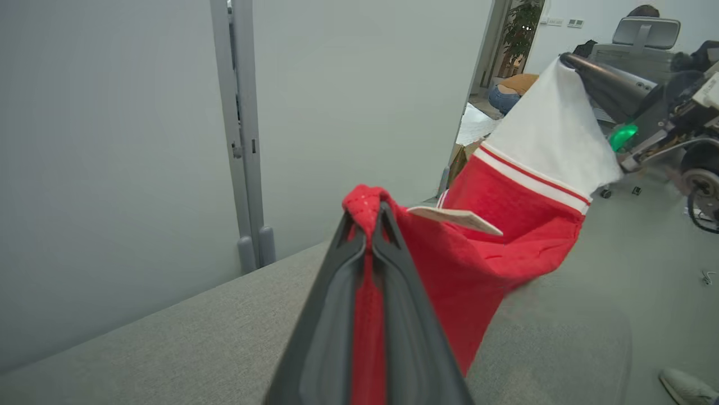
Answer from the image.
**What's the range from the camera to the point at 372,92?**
approximately 752mm

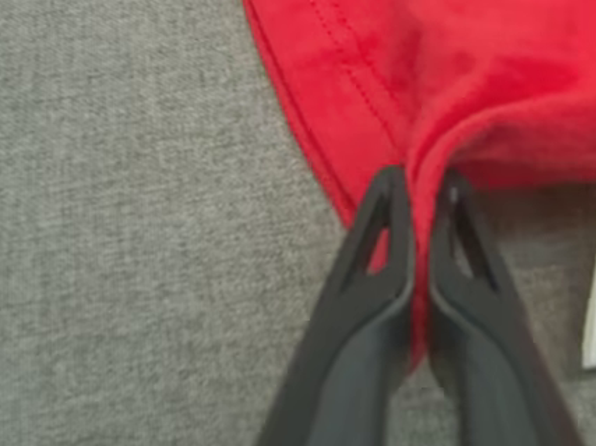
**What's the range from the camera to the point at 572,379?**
approximately 109mm

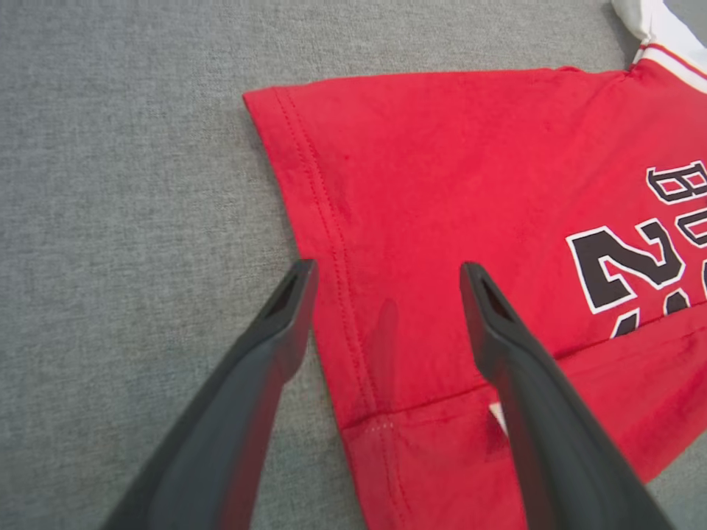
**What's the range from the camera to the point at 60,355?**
approximately 125mm

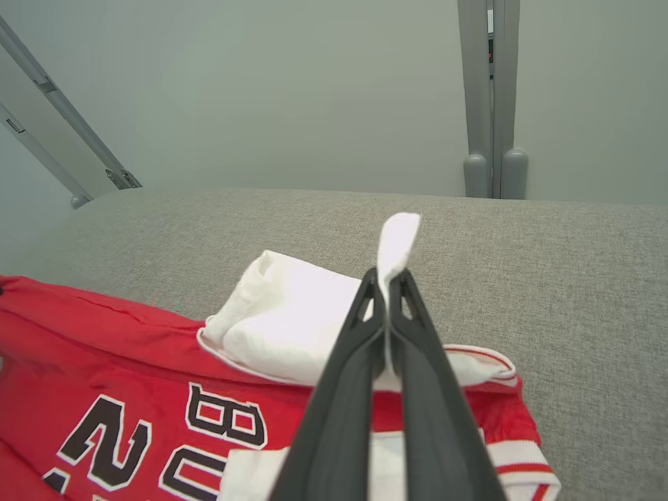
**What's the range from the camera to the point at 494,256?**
approximately 228mm

